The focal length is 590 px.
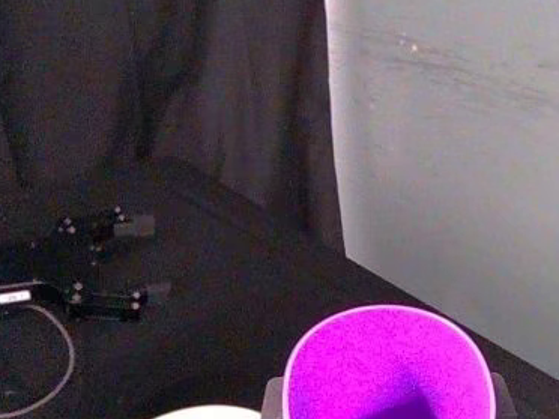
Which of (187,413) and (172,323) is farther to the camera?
(172,323)

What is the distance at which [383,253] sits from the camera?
108.9cm

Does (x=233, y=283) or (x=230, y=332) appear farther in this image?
(x=233, y=283)

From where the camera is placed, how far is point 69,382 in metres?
0.532

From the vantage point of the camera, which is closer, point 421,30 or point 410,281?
point 421,30

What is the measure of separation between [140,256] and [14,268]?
0.815 ft

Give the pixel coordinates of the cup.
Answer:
[388, 400]

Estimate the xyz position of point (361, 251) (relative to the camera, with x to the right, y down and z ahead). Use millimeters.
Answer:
(160, 81, 1142)

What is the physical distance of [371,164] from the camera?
1034mm

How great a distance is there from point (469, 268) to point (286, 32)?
1.574 ft

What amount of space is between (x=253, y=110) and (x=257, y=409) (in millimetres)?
621

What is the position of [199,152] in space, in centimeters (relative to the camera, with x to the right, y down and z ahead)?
(-13.5, -9.9, 103.0)

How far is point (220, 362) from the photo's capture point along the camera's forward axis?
1.794 ft

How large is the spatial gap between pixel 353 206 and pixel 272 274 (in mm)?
478

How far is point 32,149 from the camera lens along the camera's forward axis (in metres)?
0.882

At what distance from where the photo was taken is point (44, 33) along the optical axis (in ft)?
2.714

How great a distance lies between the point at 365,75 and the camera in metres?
0.976

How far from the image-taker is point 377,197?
3.450ft
